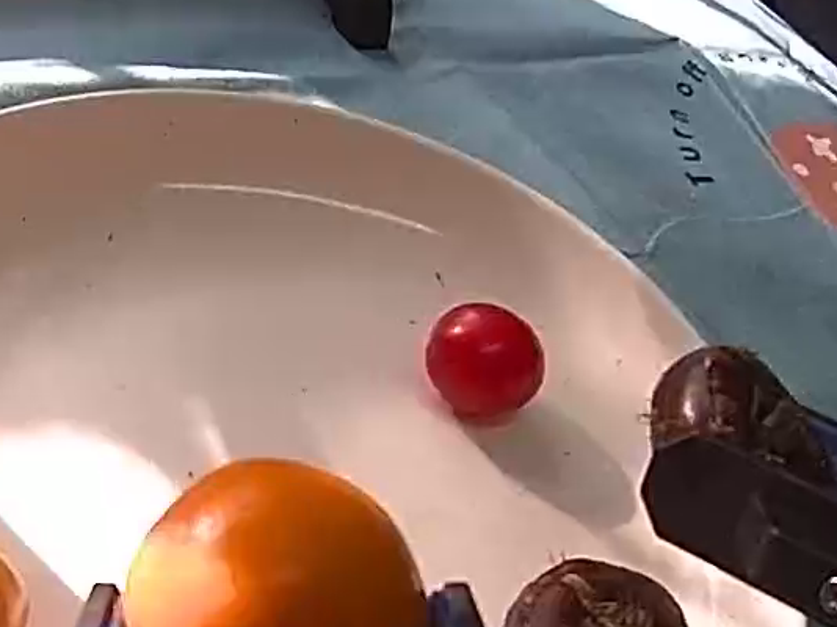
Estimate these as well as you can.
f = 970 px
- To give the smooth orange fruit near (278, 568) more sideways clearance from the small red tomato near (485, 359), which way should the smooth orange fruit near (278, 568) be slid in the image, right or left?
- Left.
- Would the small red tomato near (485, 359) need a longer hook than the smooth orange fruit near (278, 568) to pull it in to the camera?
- Yes.
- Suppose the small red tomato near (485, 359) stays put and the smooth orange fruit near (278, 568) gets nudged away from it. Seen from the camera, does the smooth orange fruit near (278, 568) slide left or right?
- Left.
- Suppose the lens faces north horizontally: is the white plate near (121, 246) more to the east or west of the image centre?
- West.
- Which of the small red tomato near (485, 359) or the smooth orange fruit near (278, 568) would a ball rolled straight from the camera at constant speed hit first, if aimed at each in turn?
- The smooth orange fruit.
